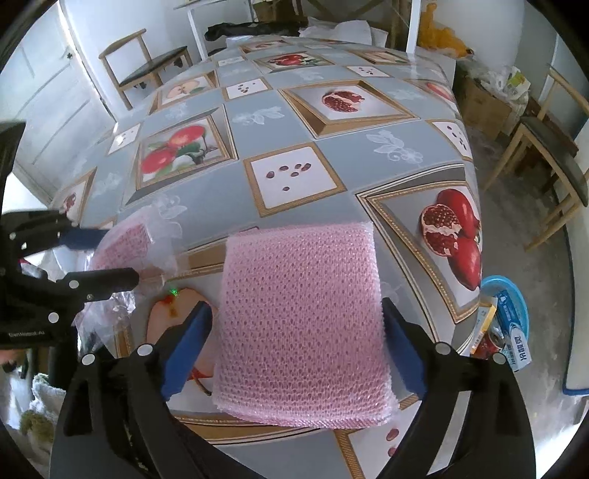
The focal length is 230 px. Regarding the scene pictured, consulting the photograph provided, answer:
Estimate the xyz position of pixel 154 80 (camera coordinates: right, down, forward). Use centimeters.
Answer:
(-76.2, -90.3, 83.8)

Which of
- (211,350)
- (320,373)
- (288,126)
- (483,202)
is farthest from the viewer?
(483,202)

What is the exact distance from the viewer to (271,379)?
0.263ft

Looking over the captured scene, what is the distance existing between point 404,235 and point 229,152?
168 mm

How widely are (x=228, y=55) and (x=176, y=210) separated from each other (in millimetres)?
489

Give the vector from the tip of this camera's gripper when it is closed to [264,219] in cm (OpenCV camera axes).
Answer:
(-2.0, -5.3, 2.9)

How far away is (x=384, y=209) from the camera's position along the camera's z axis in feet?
0.492

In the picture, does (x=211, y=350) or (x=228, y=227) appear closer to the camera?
(x=211, y=350)

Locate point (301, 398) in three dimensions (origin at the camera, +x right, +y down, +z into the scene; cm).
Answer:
(0.4, 6.2, 7.5)

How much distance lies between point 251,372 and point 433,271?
12.0 cm

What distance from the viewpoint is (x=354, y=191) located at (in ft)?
0.528

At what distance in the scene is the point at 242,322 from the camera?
9.4cm

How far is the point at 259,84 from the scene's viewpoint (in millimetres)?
274

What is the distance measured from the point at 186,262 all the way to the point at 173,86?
0.411 meters

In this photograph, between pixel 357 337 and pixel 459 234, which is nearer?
pixel 357 337

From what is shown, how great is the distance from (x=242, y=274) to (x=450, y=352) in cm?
9.8

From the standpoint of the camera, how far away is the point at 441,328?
106 mm

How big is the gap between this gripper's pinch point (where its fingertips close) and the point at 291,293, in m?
0.033

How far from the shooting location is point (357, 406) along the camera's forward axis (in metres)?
0.071

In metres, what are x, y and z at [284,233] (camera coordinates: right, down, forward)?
(-0.004, -0.005, 0.117)

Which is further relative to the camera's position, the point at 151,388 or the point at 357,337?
the point at 357,337

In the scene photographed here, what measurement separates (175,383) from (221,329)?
0.035 metres

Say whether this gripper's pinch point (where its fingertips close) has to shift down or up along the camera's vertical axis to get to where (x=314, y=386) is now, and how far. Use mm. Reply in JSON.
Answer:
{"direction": "down", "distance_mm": 20}

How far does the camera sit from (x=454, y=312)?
4.31 inches

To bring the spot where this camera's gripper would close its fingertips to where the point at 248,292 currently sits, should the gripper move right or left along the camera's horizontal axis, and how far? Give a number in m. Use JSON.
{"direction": "left", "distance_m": 0.021}

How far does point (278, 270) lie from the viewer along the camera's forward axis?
0.106m

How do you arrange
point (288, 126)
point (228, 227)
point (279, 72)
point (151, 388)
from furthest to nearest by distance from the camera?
point (279, 72) → point (288, 126) → point (228, 227) → point (151, 388)
